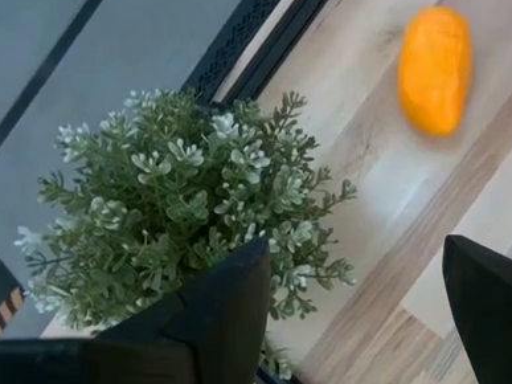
What width must the gripper clear to close on the orange pepper? Give it in m. Digits only.

0.058

The bushy potted plant seen at (193, 179) is how far from the orange pepper seen at (434, 66)? Give it in m. Digits only.

0.216

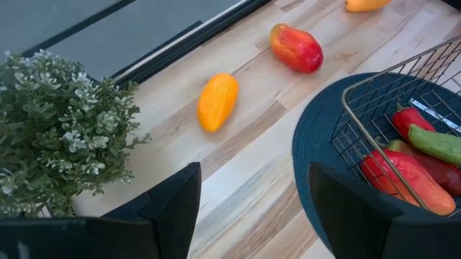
The orange pepper seen at (220, 93) is how far from the bushy potted plant seen at (68, 122)? Give it in m. Digits only.

0.217

